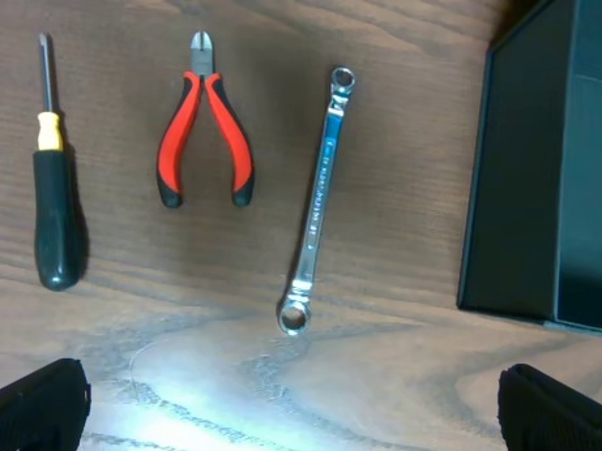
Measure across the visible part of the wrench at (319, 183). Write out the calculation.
Actual size ≈ 16.8 cm
Opposite edges: (289, 334), (343, 67)
Apparent size = √((343 − 289)² + (334 − 67)²) = 272 px
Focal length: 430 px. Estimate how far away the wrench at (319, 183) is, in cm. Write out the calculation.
Distance = focal length × actual size / apparent size = 430 × 16.8 / 272 = 26.6 cm
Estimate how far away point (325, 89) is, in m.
0.272
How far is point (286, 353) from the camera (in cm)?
25.0
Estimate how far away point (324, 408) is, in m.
0.249
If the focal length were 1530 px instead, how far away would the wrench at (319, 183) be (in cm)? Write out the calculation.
Distance = focal length × actual size / apparent size = 1530 × 16.8 / 272 = 94.5 cm
